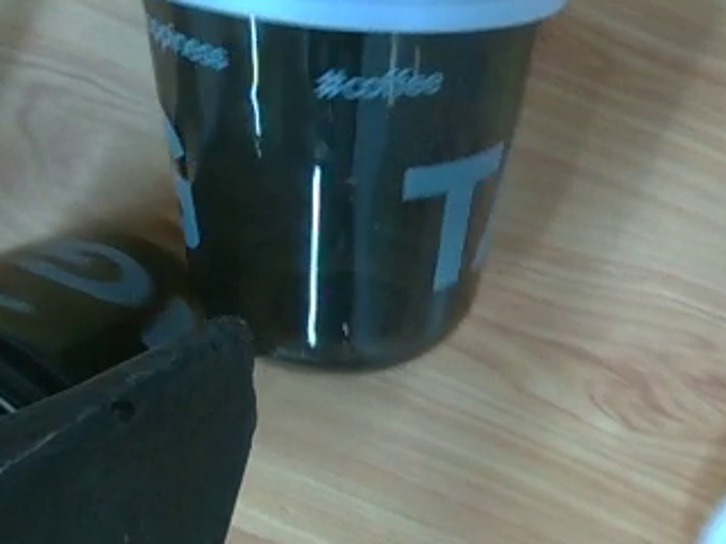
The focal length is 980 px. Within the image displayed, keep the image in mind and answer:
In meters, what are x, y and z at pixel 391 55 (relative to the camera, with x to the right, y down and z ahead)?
(0.006, -0.039, 0.176)

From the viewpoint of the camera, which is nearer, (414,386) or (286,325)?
(286,325)

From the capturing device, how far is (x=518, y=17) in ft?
0.622

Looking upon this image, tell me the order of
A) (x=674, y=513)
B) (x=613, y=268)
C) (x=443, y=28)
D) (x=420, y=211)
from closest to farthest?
(x=443, y=28)
(x=420, y=211)
(x=613, y=268)
(x=674, y=513)

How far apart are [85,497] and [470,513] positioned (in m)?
0.200

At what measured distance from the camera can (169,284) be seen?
0.254 meters

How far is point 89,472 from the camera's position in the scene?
108mm

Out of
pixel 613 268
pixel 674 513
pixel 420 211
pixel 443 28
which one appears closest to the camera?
pixel 443 28

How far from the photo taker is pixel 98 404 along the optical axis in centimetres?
11.6

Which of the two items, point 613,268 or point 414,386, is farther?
point 414,386

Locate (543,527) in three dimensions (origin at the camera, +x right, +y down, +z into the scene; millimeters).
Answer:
(54, 76, 289)

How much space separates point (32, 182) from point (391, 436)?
4.69 inches

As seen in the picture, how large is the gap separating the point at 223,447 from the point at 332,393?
0.473 ft

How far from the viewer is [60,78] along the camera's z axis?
272 mm

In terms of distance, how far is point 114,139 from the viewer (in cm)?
27.5

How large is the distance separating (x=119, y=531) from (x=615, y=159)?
17.3 cm

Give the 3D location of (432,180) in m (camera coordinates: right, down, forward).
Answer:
(0.014, -0.018, 0.194)

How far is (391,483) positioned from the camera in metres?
0.293

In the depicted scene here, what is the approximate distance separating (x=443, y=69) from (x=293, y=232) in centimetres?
4.4

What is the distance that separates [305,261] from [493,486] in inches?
4.71

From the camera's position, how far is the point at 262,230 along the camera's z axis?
0.199 metres

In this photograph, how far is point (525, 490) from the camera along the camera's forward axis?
0.939 feet
